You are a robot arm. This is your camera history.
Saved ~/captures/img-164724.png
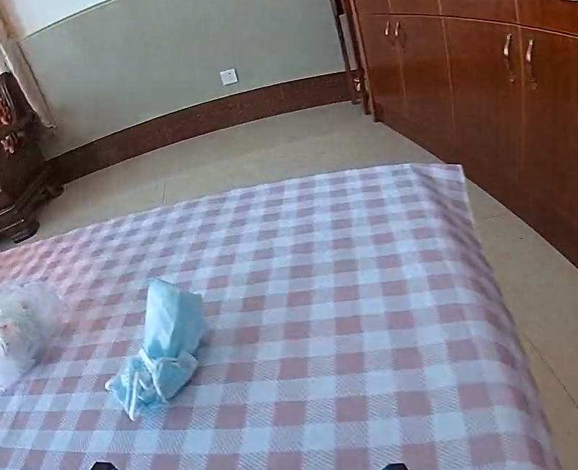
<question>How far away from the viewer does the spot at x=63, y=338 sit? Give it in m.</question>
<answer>0.3</answer>
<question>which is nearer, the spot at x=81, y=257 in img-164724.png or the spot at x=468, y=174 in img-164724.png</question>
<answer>spot at x=81, y=257 in img-164724.png</answer>
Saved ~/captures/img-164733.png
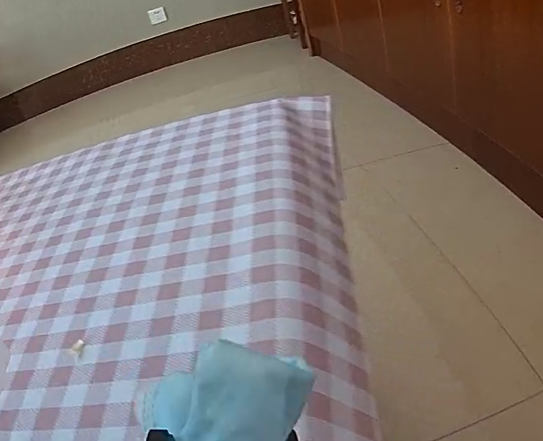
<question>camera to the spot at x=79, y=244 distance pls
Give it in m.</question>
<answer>0.4</answer>
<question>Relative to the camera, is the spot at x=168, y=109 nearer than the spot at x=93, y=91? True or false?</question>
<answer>True.</answer>
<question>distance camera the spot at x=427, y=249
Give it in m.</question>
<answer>1.0</answer>
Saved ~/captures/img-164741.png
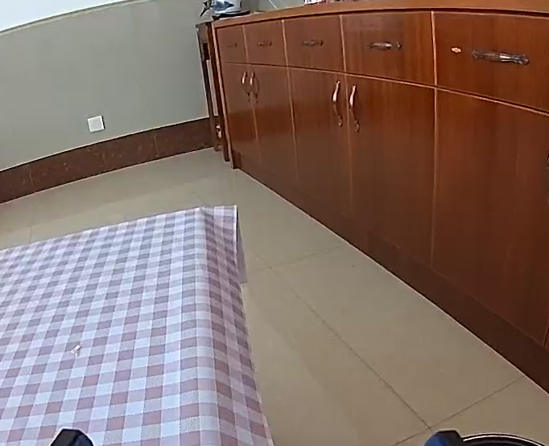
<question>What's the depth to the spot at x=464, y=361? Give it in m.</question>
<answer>1.0</answer>
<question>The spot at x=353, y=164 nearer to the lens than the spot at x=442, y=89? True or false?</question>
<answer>False.</answer>
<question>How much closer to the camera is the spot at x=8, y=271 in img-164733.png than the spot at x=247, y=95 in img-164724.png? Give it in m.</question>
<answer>2.2</answer>
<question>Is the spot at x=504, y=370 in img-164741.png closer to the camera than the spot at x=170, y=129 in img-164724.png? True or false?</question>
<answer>True.</answer>
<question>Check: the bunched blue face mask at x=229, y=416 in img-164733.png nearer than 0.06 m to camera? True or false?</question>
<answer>False.</answer>
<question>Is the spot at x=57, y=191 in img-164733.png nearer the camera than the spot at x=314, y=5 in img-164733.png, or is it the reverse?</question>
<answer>spot at x=57, y=191 in img-164733.png</answer>
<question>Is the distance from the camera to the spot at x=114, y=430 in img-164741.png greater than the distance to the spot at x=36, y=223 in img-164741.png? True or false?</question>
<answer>False.</answer>
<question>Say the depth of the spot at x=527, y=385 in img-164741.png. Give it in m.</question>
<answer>0.9</answer>
